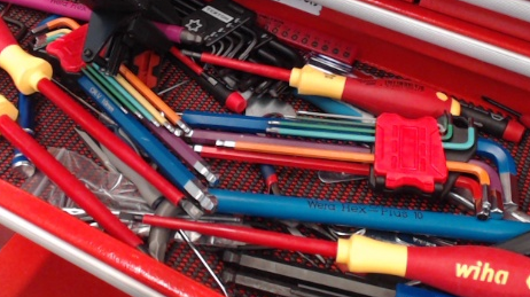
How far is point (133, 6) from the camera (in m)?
0.41
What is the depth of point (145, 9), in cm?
41.3
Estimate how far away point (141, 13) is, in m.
0.41
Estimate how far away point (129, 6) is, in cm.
41.2
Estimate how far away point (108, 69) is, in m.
0.43
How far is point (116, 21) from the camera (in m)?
0.44
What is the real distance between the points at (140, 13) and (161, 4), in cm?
1.6
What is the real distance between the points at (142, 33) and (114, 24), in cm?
2.3
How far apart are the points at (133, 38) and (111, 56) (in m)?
0.02
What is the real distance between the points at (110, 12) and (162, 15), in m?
0.03
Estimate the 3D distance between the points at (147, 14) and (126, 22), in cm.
2.3
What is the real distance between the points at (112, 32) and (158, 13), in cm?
4.1
